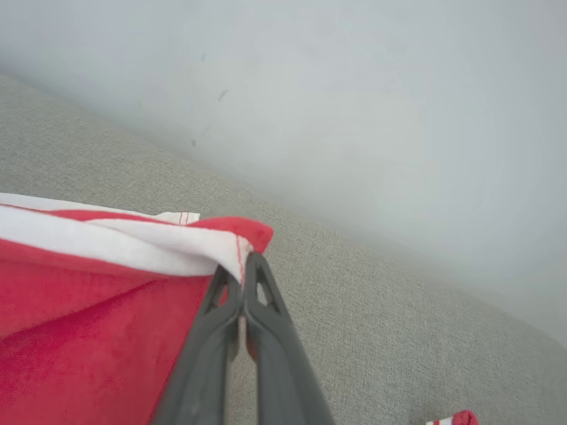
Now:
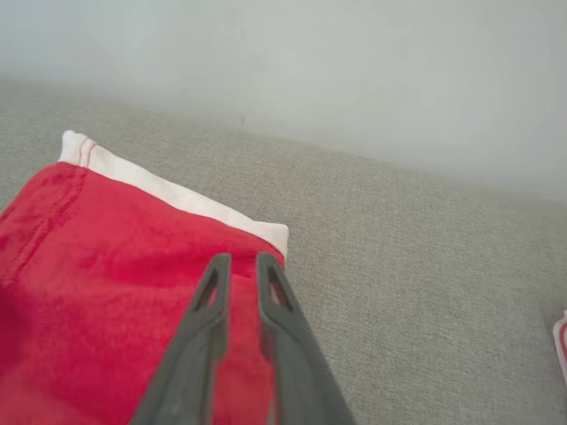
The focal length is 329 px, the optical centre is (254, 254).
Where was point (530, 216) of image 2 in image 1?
[430, 306]
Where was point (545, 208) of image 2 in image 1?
[447, 300]
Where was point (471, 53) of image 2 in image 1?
[414, 131]
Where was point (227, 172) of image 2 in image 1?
[136, 204]
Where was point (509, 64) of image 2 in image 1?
[447, 150]
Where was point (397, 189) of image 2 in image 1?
[308, 255]
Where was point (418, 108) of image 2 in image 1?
[360, 171]
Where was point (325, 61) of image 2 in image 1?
[277, 104]
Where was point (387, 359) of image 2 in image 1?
out of view
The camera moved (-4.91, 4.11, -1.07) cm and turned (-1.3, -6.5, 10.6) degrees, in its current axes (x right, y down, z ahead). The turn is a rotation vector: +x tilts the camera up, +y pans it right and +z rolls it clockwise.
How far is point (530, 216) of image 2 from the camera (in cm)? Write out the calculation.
Same point in image 1: (430, 306)
Lens distortion: too large to triangulate
Depth ≈ 28.2 cm
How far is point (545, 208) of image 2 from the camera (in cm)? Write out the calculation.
Same point in image 1: (447, 300)
Lens distortion: too large to triangulate
Depth ≈ 29.3 cm
